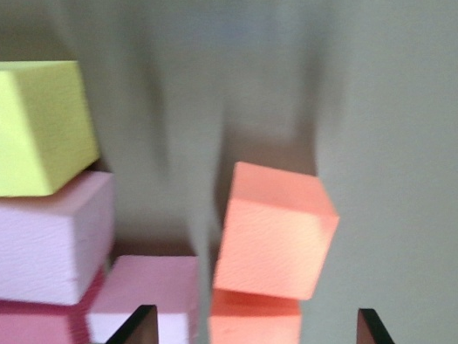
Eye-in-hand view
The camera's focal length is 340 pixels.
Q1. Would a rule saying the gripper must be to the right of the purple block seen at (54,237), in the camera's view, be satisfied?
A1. Yes.

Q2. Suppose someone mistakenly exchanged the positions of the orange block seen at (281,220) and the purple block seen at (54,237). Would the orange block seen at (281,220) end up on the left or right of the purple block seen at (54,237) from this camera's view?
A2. Left.

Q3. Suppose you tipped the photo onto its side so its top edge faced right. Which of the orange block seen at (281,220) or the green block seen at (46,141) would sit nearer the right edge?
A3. The green block.

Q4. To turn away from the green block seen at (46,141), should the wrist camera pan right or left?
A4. Right.

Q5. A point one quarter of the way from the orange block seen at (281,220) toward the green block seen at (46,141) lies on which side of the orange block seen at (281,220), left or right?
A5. Left.

